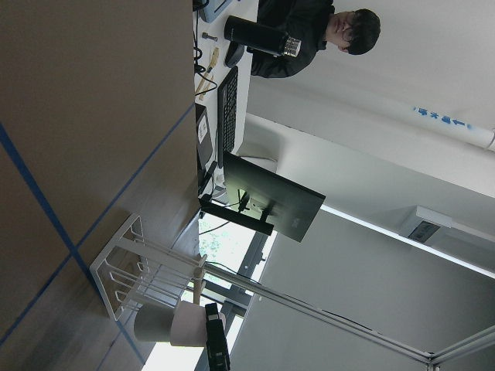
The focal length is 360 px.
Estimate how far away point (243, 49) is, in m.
1.187
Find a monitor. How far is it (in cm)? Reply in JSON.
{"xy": [265, 196], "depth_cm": 114.6}
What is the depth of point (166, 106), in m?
0.662
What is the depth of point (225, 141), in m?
1.453
